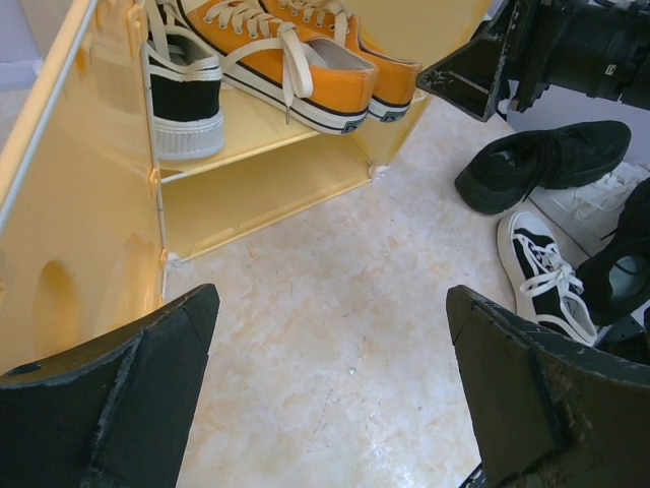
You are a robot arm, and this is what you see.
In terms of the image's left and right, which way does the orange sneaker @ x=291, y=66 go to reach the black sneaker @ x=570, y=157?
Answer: Right
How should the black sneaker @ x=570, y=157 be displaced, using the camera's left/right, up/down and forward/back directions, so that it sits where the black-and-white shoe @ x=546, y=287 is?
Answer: Left: 2.9 inches, down: 7.4 inches, back: 2.7 inches
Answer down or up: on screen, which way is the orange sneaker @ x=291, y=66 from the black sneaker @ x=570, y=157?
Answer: Up
